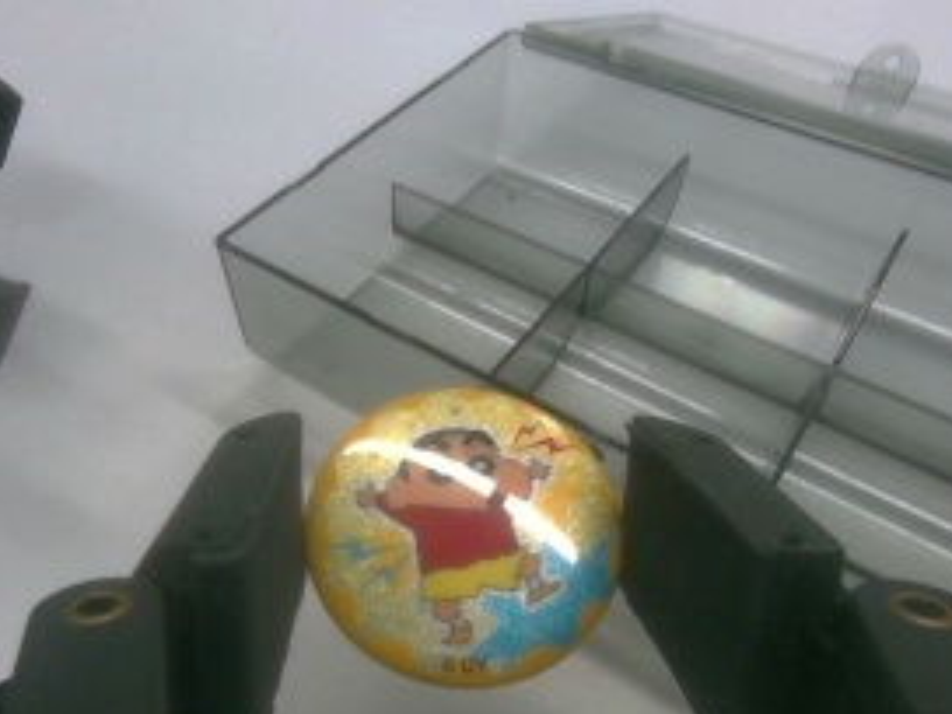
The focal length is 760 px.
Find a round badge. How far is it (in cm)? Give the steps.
Location: (463, 516)
Edge pixels: (309, 537), (617, 537)
Size in the image = 617 − 309 = 308 px
Actual size ≈ 3.6 cm
Distance from the camera = focal length × actual size / size in the image = 760 × 3.6 / 308 = 8.9 cm
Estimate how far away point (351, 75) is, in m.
0.300
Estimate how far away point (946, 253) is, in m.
0.200
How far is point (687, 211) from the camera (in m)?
0.230
